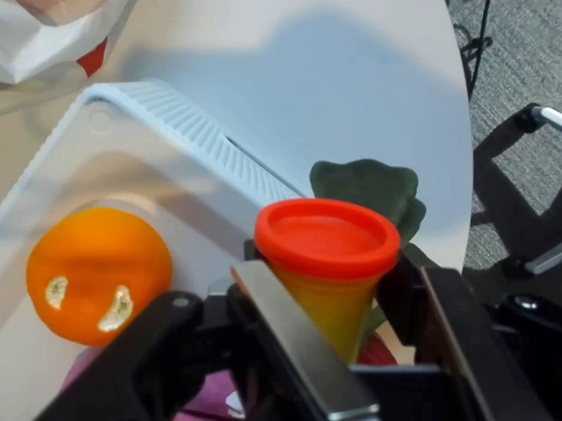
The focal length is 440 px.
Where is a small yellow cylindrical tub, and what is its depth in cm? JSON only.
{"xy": [331, 295], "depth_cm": 13.5}
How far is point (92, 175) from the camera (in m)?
0.258
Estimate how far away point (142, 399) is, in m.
0.084
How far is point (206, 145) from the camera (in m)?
0.278
